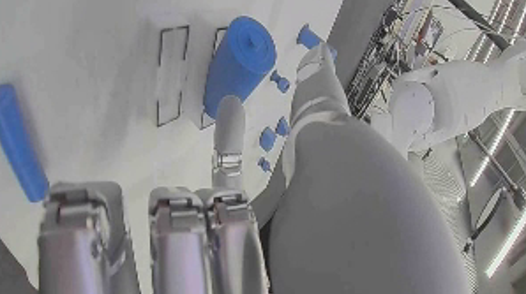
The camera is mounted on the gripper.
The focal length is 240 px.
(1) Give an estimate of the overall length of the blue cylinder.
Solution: 5.7 centimeters
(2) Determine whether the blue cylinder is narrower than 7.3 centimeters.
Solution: yes
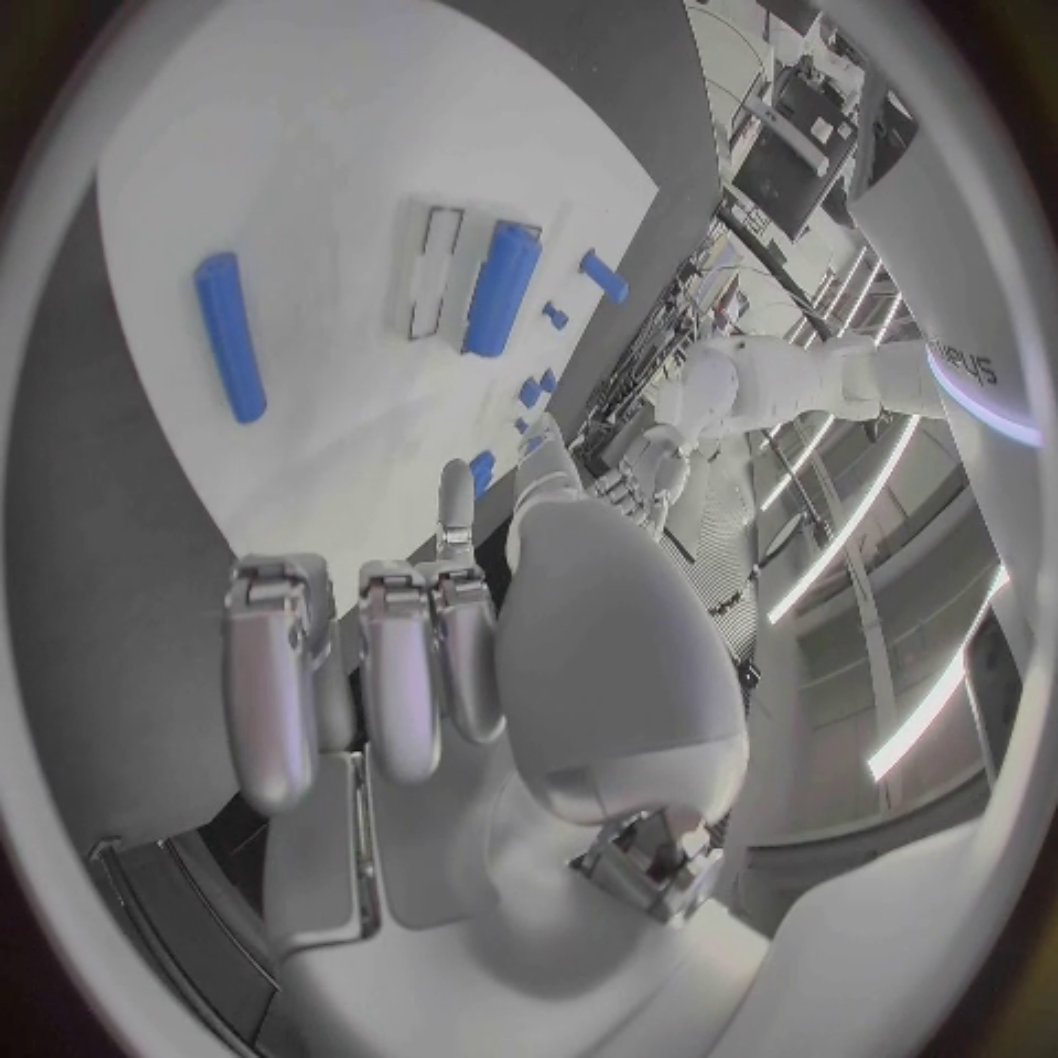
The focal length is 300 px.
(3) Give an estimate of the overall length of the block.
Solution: 6.3 centimeters
